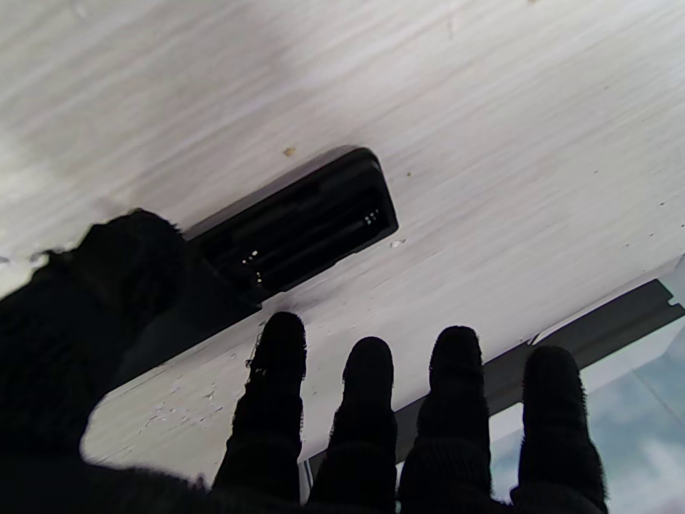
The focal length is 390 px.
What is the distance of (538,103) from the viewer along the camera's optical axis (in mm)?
131

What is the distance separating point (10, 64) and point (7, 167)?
22 mm

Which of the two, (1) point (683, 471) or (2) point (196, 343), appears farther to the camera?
(1) point (683, 471)

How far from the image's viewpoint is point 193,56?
0.075 meters

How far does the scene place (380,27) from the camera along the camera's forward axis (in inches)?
3.42

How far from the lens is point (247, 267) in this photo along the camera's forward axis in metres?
0.126

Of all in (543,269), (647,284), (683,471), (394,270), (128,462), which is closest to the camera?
(394,270)

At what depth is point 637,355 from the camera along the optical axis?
19.64 inches

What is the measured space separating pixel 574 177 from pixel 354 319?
127mm

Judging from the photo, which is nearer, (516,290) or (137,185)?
(137,185)

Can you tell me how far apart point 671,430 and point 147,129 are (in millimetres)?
610

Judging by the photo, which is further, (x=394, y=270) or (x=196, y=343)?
(x=394, y=270)

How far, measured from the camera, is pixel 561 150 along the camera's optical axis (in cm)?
16.0

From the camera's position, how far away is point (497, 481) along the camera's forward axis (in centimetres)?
48.2

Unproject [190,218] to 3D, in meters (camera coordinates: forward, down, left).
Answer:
(0.106, -0.011, 0.042)

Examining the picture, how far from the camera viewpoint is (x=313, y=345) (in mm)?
211

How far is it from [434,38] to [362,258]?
0.282 feet

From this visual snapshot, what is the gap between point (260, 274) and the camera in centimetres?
13.1

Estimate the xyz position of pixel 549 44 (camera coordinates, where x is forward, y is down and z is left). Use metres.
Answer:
(0.112, -0.061, -0.059)

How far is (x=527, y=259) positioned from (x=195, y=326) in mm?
199

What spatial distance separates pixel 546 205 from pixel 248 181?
157 mm

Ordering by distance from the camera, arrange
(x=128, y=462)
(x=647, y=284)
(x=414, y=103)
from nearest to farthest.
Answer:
(x=414, y=103)
(x=128, y=462)
(x=647, y=284)

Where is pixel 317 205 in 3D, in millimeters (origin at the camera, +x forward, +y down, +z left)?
(117, -16, 7)
